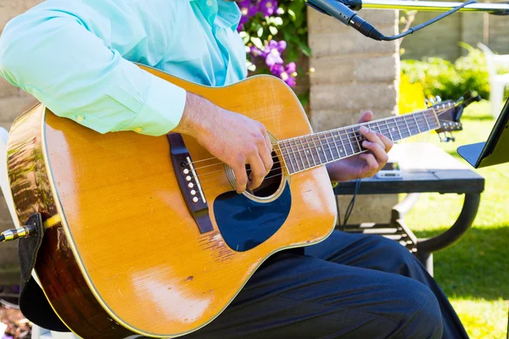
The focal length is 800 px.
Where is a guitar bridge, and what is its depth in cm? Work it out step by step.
Location: (189, 182)
Endpoints: (171, 133), (206, 231)
Size in pixels = √((206 − 171)² + (231 − 133)²) = 104 px
Physical size ≈ 16.7 cm
Distance = focal length × physical size / size in pixels = 800 × 16.7 / 104 = 128.5 cm
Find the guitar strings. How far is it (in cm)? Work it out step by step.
Location: (394, 120)
Endpoints: (192, 161), (450, 108)
Size in pixels = √((450 − 192)² + (161 − 108)²) = 263 px
Physical size ≈ 54.6 cm
Distance = focal length × physical size / size in pixels = 800 × 54.6 / 263 = 166.1 cm
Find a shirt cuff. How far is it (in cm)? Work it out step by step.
Location: (159, 108)
Endpoints: (142, 133), (176, 86)
Size in pixels = √((176 − 142)² + (133 − 86)²) = 58 px
Physical size ≈ 8.9 cm
Distance = focal length × physical size / size in pixels = 800 × 8.9 / 58 = 122.8 cm
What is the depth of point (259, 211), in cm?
135.6
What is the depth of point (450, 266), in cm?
228.7
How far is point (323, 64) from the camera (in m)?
2.157
